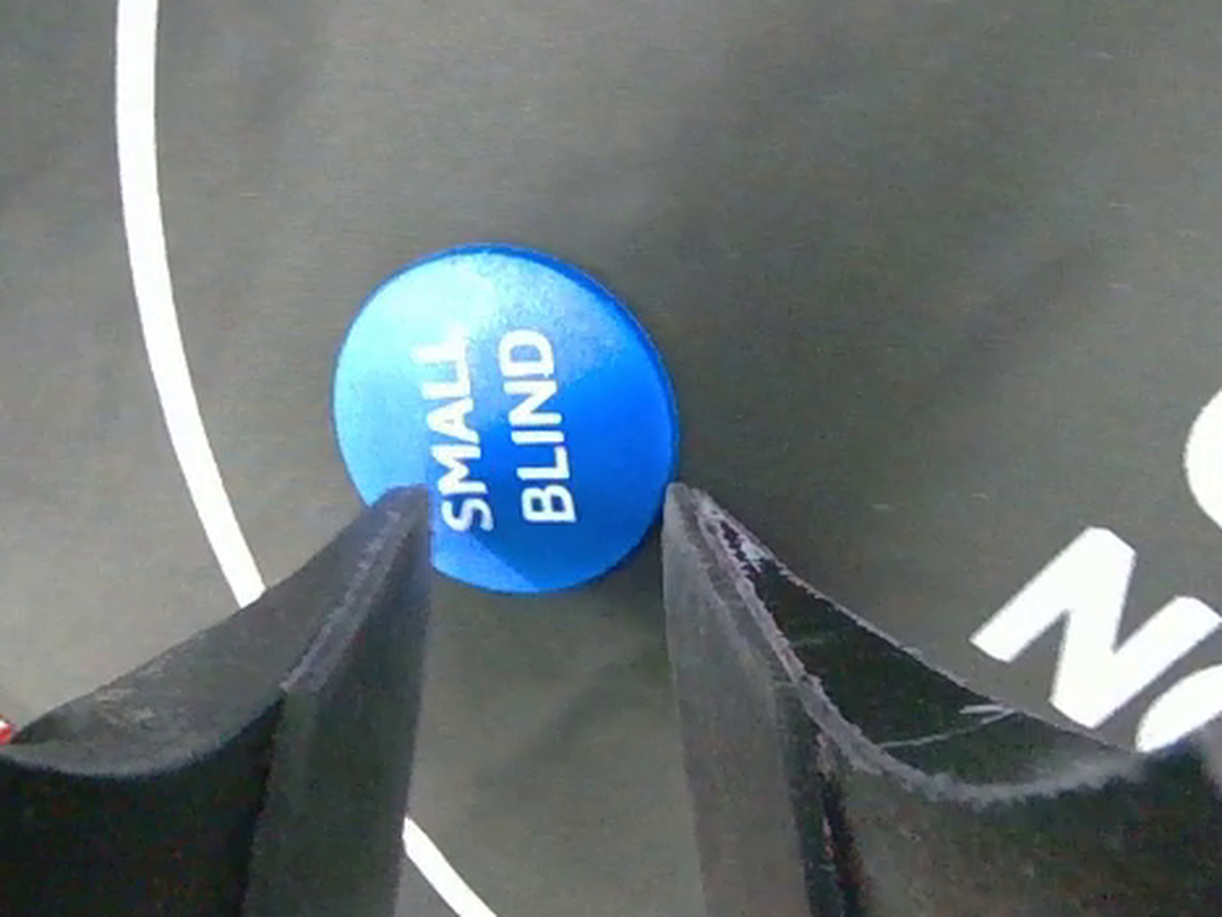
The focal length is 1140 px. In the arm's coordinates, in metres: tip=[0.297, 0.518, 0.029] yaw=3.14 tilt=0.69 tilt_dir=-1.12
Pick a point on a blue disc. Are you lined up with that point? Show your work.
Blue disc: pixel (505, 408)
Where the gripper would land if it went straight down: (549, 563)
Offset right in the picture ≈ -0.005 m
Offset up in the picture ≈ 0.021 m
Picture right, in the arm's axes = (cos(yaw), sin(yaw)) = (cos(3.14), sin(3.14)) = (-1.000, 0.002)
Picture up, in the arm's axes = (-sin(yaw), cos(yaw)) = (-0.002, -1.000)
Move = offset right × picture right + offset up × picture up = -0.005 × (-1.000, 0.002) + 0.021 × (-0.002, -1.000) = (0.005, -0.021) m
New position = tip + move = (0.297, 0.518) + (0.005, -0.021) = (0.302, 0.497) m
Distance to move = √(0.005² + (-0.021)²) = 0.022 m
Lined up (within 0.02 m)? 0.022 ≥ 0.02, so no
